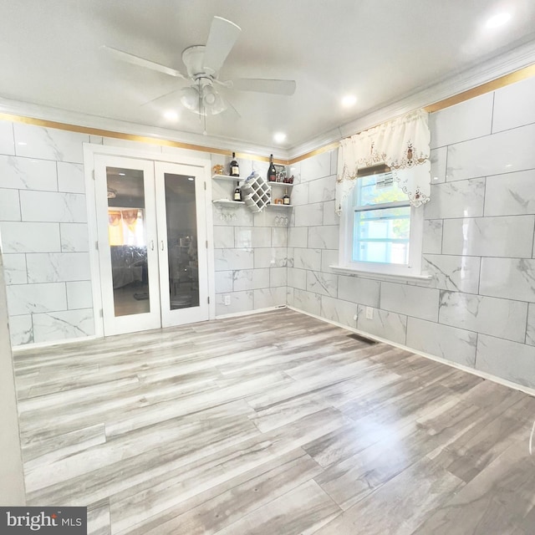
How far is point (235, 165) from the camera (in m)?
3.707
